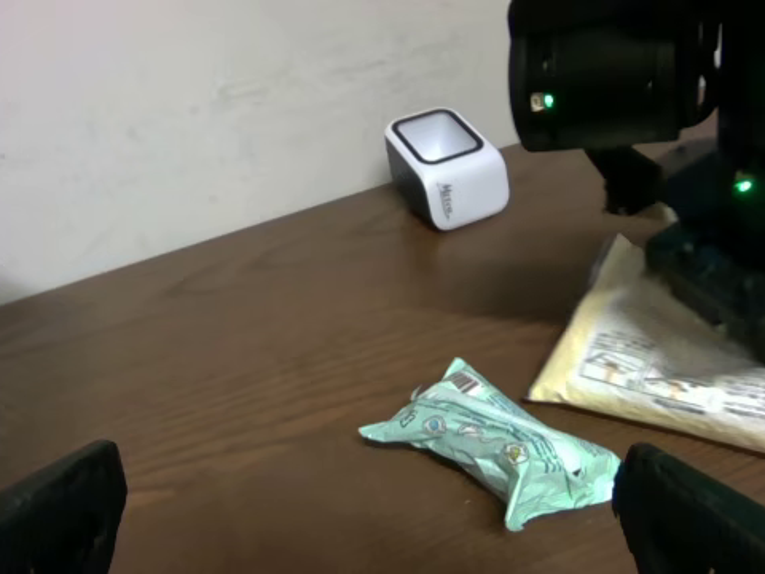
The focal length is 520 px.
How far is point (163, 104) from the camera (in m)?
0.509
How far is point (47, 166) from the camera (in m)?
0.498
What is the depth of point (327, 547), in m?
0.255
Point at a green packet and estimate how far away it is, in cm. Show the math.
Position in the image: (547, 471)
Endpoints: (412, 399), (584, 505)
Size in the image = √((584 - 412)² + (505 - 399)²) = 202 px
Physical size ≈ 10.0 cm
Depth = focal length · physical size / size in the image = 520 · 10.0 / 202 = 25.7 cm
